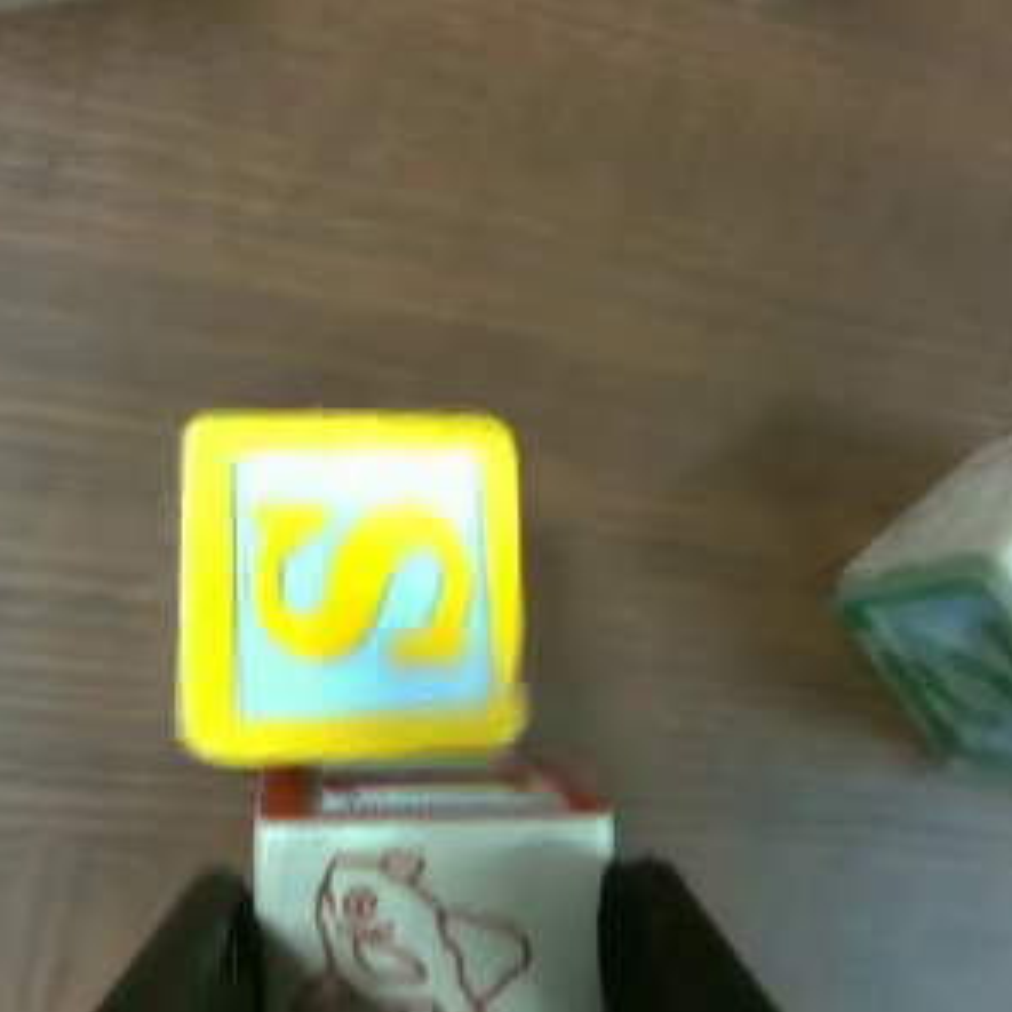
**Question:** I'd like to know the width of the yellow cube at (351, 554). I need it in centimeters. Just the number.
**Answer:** 3.1

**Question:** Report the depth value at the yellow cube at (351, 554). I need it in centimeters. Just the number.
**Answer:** 10.1

